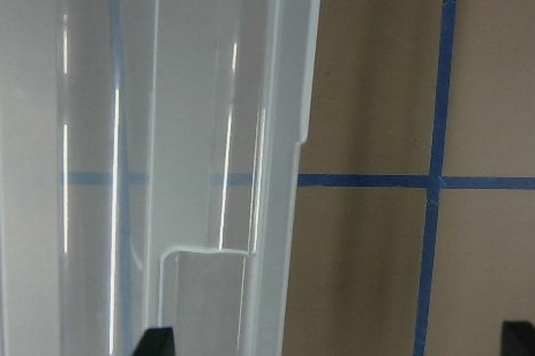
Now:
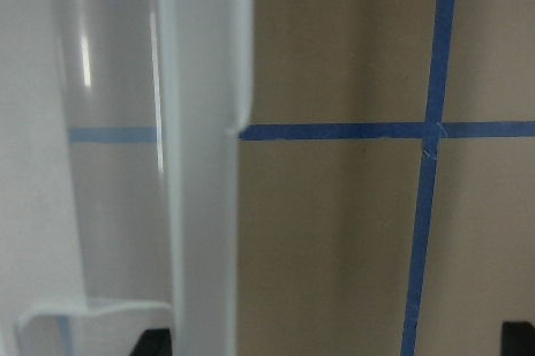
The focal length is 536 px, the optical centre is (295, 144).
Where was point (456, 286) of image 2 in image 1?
[455, 312]
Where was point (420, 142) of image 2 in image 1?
[425, 191]
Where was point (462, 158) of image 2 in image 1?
[458, 205]
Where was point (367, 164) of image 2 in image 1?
[385, 207]
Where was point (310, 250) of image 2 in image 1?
[339, 277]
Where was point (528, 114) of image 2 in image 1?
[507, 172]
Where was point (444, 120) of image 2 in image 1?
[443, 174]
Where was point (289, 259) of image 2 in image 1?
[322, 285]
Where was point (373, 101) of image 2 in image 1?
[390, 158]
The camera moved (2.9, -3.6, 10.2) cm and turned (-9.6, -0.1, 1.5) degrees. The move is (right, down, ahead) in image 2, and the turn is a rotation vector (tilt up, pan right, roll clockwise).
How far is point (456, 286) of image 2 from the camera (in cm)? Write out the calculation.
Same point in image 1: (455, 312)
Lens distortion: small
Corrected for the turn = (455, 312) rotated by (9.6, 0.1, -1.5) degrees = (453, 213)
Disparity in y = 213 - 286 = -73 px
Pixels from centre = 213 - 144 = 69 px
Depth = (focal length * move down - pixels from centre * move ahead) / disparity = (536 * (-3.6) - 69 * 10.2) / (-73) = (-1929.6 - 703.8) / (-73) = -2633.4 / (-73) = 36.1 cm
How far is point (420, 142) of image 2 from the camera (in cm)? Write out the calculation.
Same point in image 1: (425, 191)
Lens distortion: small
Corrected for the turn = (425, 191) rotated by (9.6, 0.1, -1.5) degrees = (426, 98)
Disparity in y = 98 - 142 = -44 px
Pixels from centre = 98 - 144 = -46 px
Depth = (focal length * move down - pixels from centre * move ahead) / disparity = (536 * (-3.6) - (-46) * 10.2) / (-44) = (-1929.6 - (-469.2)) / (-44) = -1460.4 / (-44) = 33.2 cm
